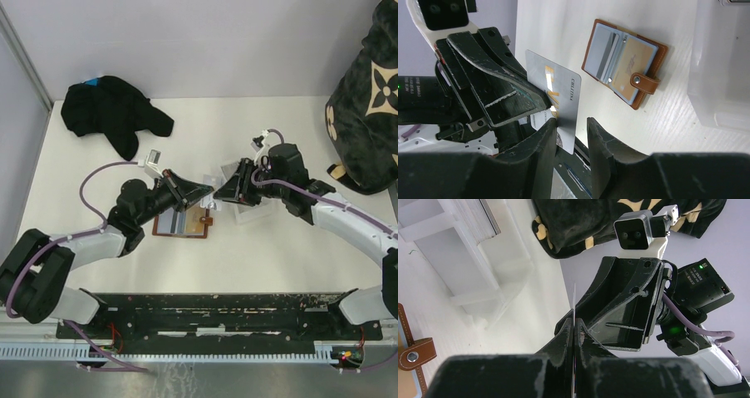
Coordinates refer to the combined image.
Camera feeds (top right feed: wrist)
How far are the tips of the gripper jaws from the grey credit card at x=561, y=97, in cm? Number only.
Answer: 2.8
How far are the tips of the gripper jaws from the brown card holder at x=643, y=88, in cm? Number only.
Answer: 14.7
